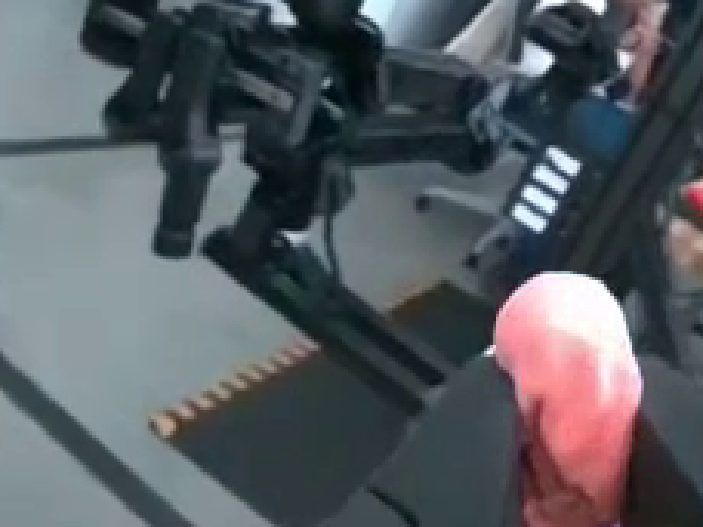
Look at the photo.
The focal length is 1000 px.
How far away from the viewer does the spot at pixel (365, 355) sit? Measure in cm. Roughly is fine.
80 centimetres
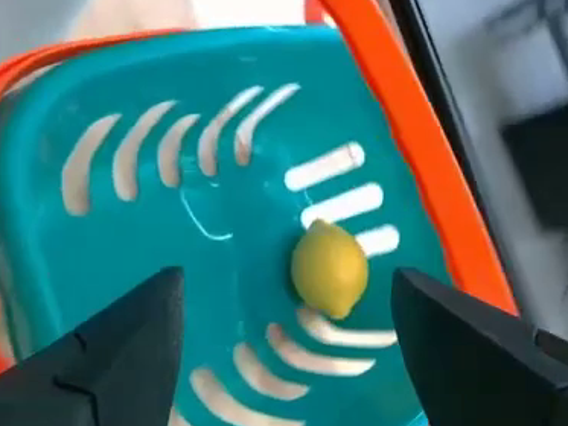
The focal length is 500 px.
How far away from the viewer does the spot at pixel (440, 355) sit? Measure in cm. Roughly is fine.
9 centimetres
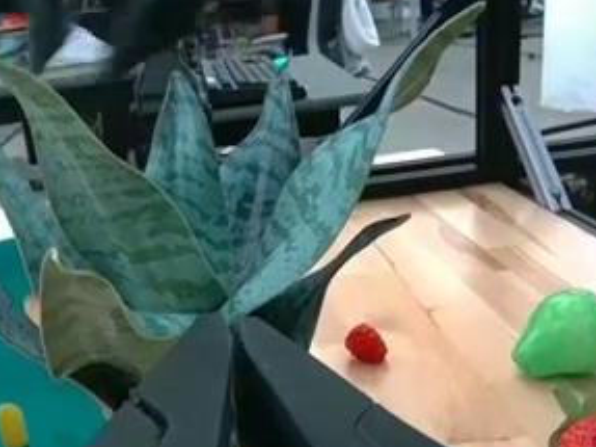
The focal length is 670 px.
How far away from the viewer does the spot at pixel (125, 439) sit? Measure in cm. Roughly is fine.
6 centimetres
